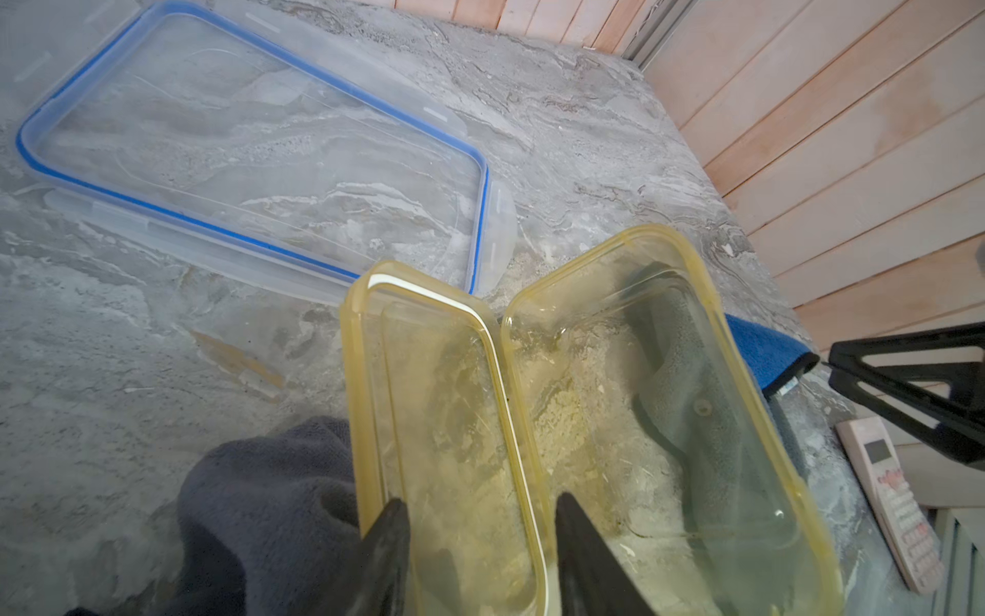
If I widen the canvas only on the side where the blue-rimmed lid lies relative to the gripper, do I extend the right or left edge?
Answer: left
From the camera's point of view, which way should the gripper move to get away from the blue-rimmed lid, left or right?
Answer: right
Starting from the centre of the picture, which direction leads toward the blue cloth at 777,358, left or right?
Answer: right
To centre the blue cloth at 777,358 by trimming the frame, which side should I trim, right or left?
Answer: left
